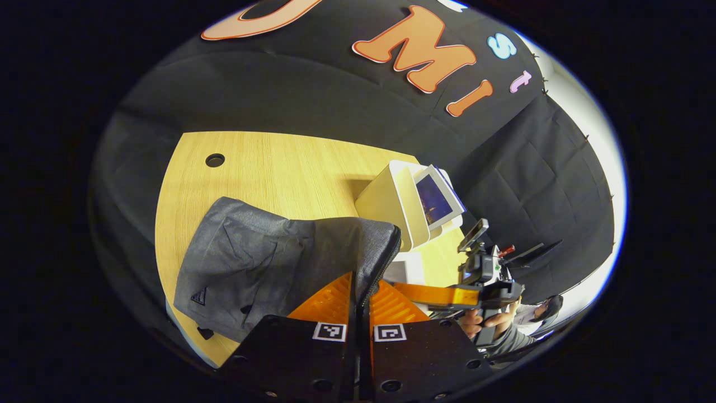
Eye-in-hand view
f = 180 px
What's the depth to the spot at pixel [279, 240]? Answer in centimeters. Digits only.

34.4

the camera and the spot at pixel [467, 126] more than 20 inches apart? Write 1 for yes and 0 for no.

1

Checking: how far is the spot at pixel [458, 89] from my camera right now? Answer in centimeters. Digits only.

48.8

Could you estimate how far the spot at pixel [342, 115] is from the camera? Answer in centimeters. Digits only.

55.1

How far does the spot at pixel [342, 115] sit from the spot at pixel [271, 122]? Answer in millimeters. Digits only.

244

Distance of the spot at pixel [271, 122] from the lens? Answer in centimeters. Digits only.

47.2

